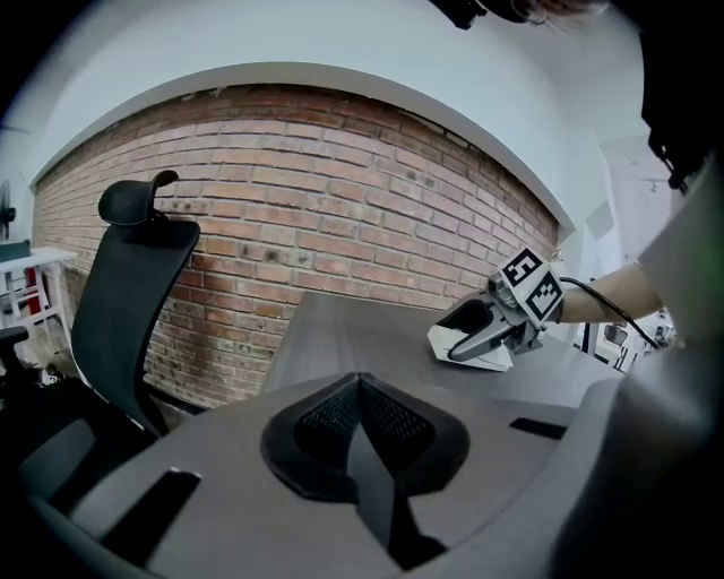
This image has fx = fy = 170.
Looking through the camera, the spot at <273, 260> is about 48.5 cm away.
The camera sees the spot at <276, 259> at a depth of 48.5 cm.
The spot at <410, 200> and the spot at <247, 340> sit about 73.2 cm from each other.
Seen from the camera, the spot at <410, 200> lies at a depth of 50.9 cm.
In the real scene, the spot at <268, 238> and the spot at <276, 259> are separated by 6.9 cm, point to point.
